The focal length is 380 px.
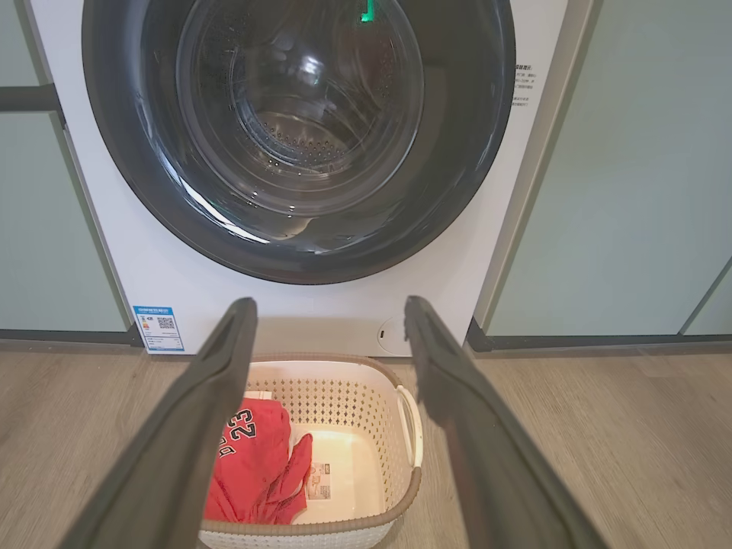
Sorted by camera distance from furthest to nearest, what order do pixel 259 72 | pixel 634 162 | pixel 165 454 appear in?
1. pixel 634 162
2. pixel 259 72
3. pixel 165 454

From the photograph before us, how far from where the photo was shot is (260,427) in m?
0.464

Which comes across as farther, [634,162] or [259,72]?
[634,162]

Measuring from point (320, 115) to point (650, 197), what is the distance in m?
0.504

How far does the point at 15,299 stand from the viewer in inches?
23.30

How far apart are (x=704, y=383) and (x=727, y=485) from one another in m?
0.249

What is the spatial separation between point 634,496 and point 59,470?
2.869ft

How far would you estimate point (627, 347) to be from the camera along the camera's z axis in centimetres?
86.2

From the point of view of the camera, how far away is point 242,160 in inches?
19.75

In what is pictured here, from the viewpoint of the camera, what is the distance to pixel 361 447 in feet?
1.941

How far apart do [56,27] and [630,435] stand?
102.2 cm

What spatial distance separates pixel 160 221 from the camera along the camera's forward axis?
490 mm

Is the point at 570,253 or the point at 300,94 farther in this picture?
the point at 570,253

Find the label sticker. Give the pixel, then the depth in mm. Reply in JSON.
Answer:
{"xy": [319, 480], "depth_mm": 547}

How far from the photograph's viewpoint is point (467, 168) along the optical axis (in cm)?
46.7

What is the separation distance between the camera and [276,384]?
1.858 feet

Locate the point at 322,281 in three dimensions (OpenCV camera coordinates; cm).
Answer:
(-6.6, 1.1, 55.6)

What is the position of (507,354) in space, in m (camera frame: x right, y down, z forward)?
(0.296, 0.169, 0.811)
